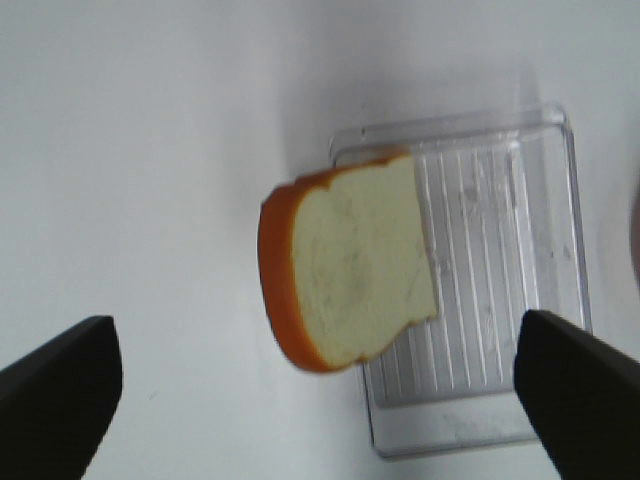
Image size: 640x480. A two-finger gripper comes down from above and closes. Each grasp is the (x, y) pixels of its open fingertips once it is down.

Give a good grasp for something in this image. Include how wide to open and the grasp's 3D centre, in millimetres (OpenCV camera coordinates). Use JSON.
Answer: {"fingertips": [[246, 278], [427, 239]], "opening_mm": 89, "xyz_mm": [9, 20, 236]}

